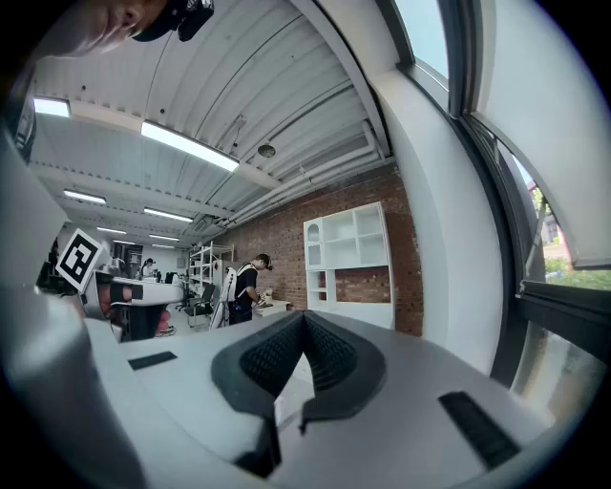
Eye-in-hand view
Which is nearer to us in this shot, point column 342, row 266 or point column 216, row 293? point column 342, row 266
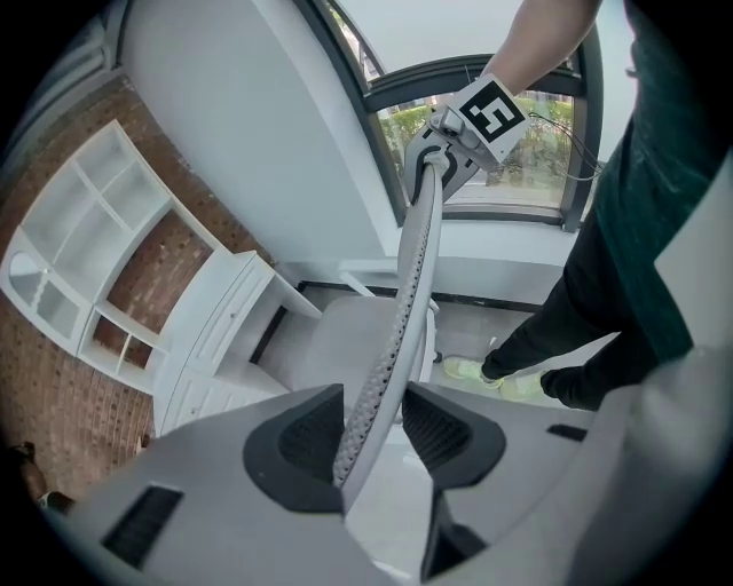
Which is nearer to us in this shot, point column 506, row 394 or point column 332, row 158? point column 332, row 158
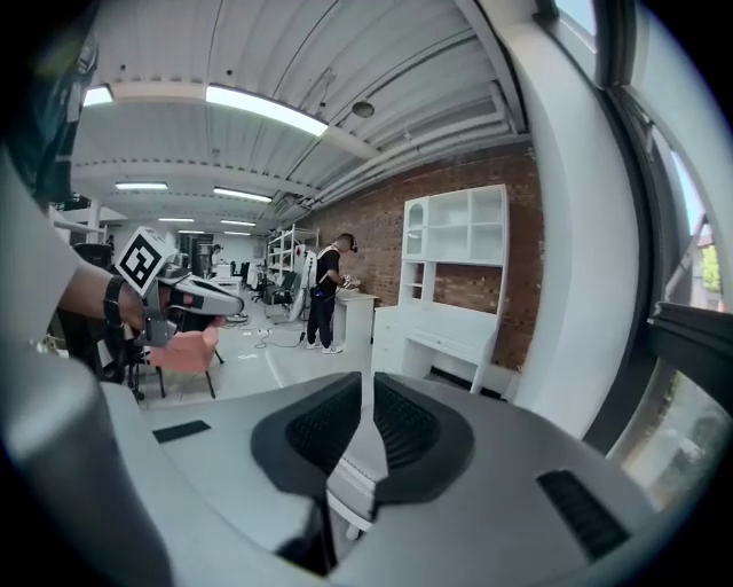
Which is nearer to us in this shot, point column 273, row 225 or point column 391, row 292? point column 391, row 292
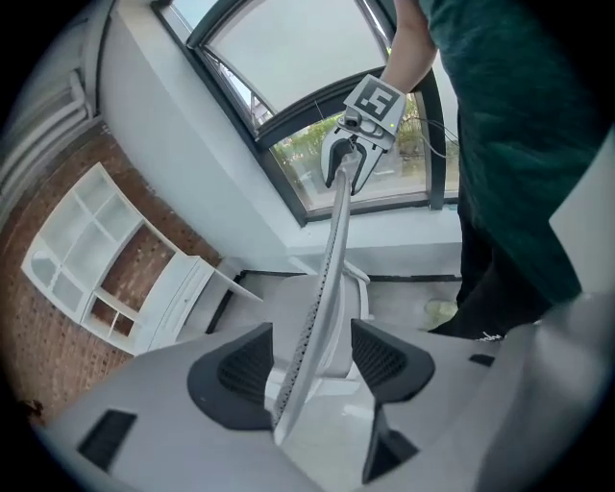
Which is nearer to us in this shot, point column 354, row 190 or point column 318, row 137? point column 354, row 190
